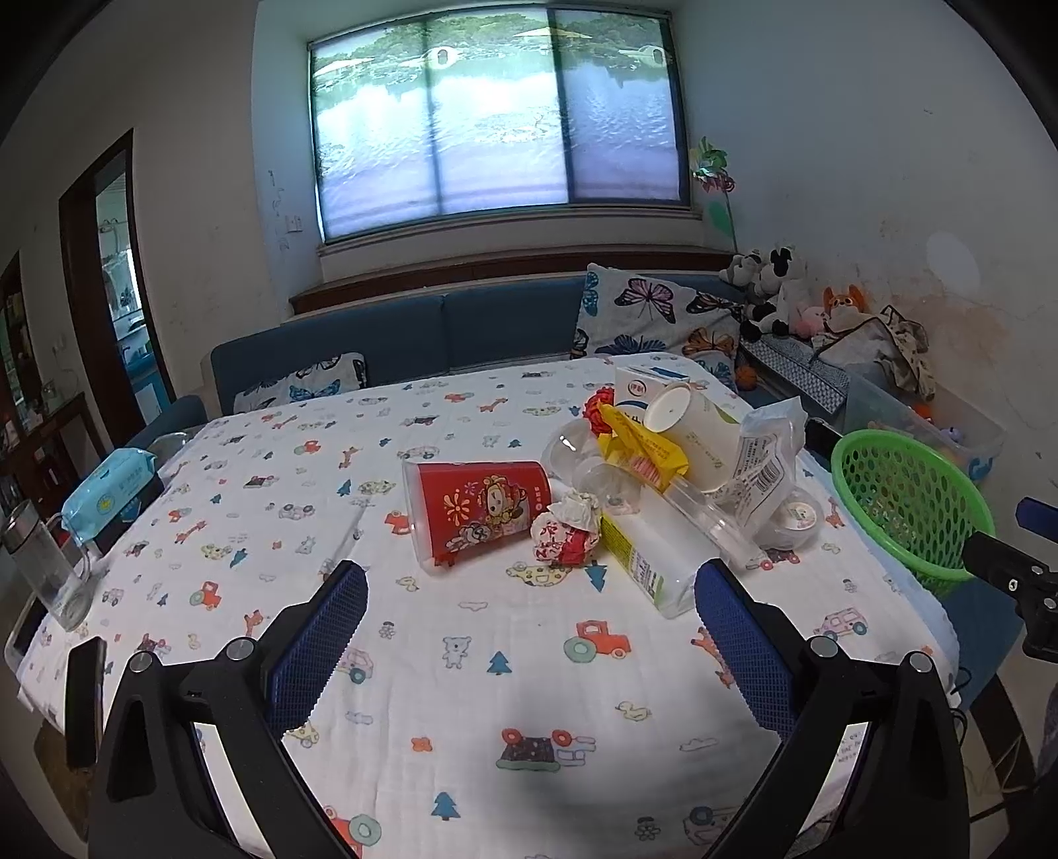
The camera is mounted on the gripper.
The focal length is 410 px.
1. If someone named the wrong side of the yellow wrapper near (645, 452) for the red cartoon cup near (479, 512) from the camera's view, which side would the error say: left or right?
right
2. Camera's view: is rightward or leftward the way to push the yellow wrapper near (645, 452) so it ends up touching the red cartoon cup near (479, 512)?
leftward
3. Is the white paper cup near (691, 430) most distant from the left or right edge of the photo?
left
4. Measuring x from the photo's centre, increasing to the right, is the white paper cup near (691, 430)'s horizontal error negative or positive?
positive
